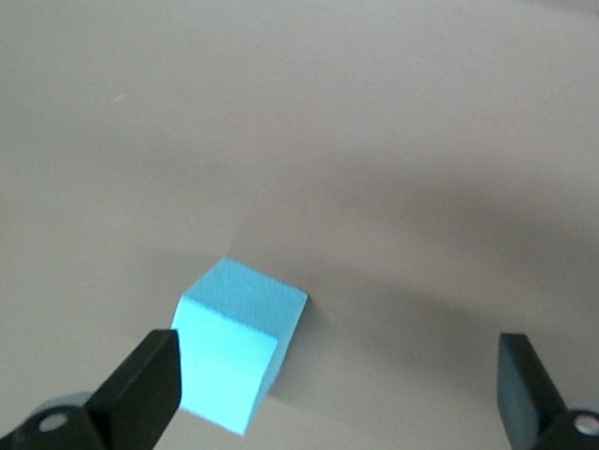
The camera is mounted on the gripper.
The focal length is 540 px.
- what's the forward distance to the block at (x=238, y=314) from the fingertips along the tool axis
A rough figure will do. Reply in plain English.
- Approx. 127 mm.
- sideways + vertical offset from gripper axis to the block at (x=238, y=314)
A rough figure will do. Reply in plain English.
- It's 65 mm left and 46 mm down in the gripper's frame.
